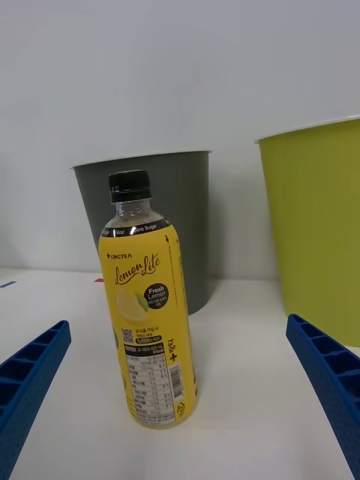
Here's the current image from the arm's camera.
<question>If the picture were flipped upside down, would the black cap at x=129, y=185 be below the bottle at x=140, y=259?</question>
<answer>yes</answer>
<question>If someone claimed the black cap at x=129, y=185 is larger than the bottle at x=140, y=259, would they be in error?</question>
<answer>yes</answer>
